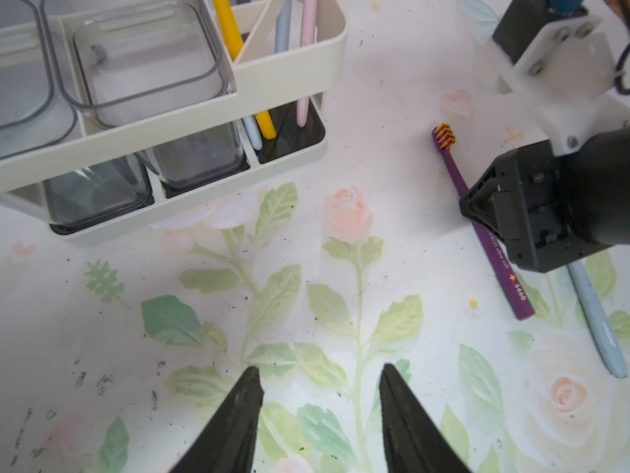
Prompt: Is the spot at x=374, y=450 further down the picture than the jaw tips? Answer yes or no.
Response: yes

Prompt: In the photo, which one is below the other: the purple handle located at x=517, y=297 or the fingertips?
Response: the fingertips

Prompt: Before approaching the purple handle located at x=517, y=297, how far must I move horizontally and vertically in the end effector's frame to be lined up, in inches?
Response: right 6.6 in, down 2.5 in

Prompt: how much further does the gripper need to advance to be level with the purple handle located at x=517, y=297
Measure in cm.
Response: approx. 11.8 cm

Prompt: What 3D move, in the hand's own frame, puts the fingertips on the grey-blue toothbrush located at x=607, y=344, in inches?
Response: right 9.4 in, down 3.6 in, forward 3.8 in

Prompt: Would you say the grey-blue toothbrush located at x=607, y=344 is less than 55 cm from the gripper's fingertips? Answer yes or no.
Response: yes

